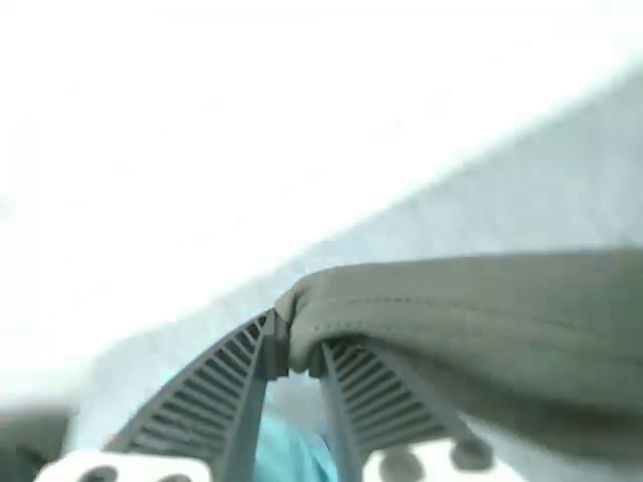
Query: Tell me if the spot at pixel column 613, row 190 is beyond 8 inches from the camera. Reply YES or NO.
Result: YES
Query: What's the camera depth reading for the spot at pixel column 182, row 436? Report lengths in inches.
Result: It's about 3.2 inches away.
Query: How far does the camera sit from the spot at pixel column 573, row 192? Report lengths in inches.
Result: Roughly 17.9 inches from the viewpoint.
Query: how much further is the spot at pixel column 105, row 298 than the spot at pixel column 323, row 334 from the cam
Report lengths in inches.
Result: 19.0 inches farther.
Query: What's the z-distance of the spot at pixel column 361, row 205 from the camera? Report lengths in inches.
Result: It's 22.6 inches away.
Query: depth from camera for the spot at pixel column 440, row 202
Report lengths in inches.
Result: I'd estimate 21.1 inches.
